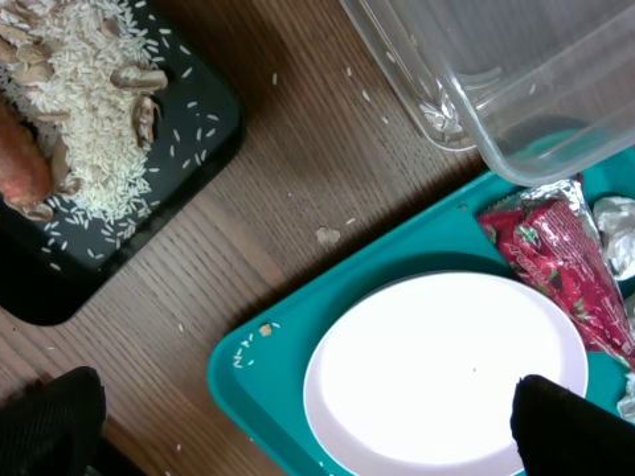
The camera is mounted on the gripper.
Which one is closer up, the spot at column 495, row 296 or the spot at column 396, row 21?
=> the spot at column 396, row 21
From where this photo was taken, how far away is the spot at column 212, row 208 in cm? Round it. Don't use digits.
=> twenty-six centimetres
How far apart, point to point, are the spot at column 127, row 72 and the spot at column 550, row 434 in cm? Round it. Don't use digits.
=> twenty-four centimetres
What is the distance between the camera and the spot at column 550, row 434 in cm? Round it. Don't use digits.
=> eight centimetres
